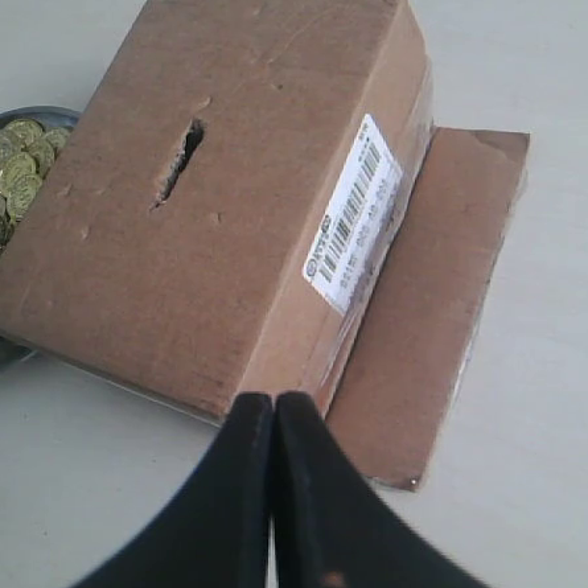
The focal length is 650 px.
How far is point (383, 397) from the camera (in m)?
0.314
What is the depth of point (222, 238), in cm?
25.5
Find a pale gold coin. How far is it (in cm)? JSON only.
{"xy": [21, 165], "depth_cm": 45.1}
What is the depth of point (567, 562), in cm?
26.7
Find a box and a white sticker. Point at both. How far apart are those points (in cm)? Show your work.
Box: pixel (194, 255), depth ~ 25.6 cm
White sticker: pixel (367, 185), depth ~ 27.8 cm
Difference in the image plane ~ 7.8 cm
Depth difference = 27.8 - 25.6 = 2.2 cm
Straight-line distance = sqrt(difference in the image plane**2 + depth difference**2) = sqrt(7.8**2 + 2.2**2) = 8.1 cm
